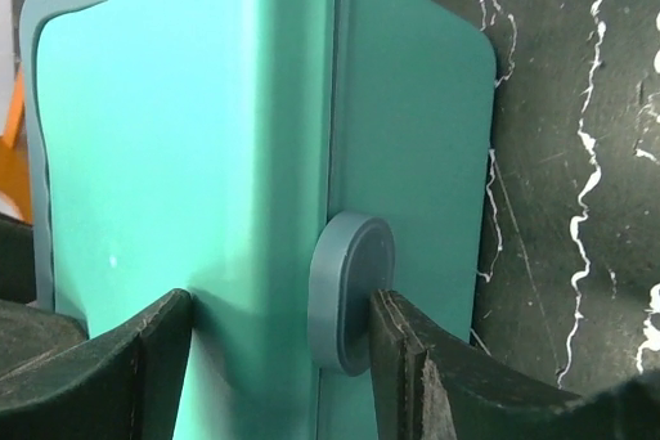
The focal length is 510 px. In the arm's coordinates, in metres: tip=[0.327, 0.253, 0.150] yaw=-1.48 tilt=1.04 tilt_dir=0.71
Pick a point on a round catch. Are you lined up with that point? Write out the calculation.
Round catch: pixel (349, 291)
Spot straight below the gripper: (280, 298)
Error right in the picture ≈ 0.025 m
Error up in the picture ≈ 0.005 m
Picture right, in the arm's axes = (cos(yaw), sin(yaw)) = (cos(-1.48), sin(-1.48)) = (0.091, -0.996)
Picture up, in the arm's axes = (-sin(yaw), cos(yaw)) = (0.996, 0.091)
Move = error right * picture right + error up * picture up = 0.025 * (0.091, -0.996) + 0.005 * (0.996, 0.091) = (0.007, -0.024) m
Target = tip + move = (0.327, 0.253) + (0.007, -0.024) = (0.334, 0.229) m
Distance to move = sqrt(0.007^2 + (-0.024)^2) = 0.025 m
Lined up (within 0.02 m)? 0.025 >= 0.02, so no
